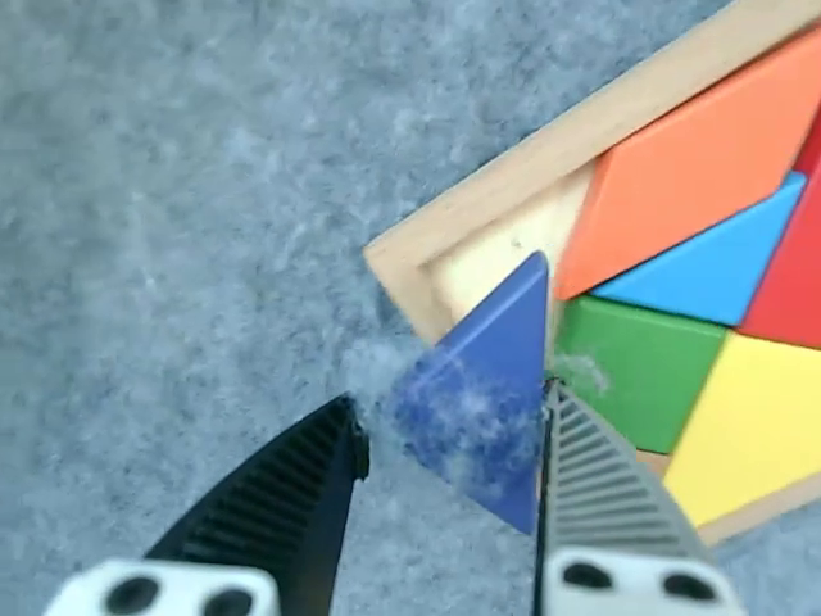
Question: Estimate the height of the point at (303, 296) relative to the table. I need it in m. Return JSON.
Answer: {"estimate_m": 0.000}

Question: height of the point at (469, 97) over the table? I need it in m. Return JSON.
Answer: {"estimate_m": 0.000}

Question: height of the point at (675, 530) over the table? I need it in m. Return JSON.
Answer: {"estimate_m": 0.066}

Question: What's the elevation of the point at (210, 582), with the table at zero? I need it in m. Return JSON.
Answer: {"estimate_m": 0.077}

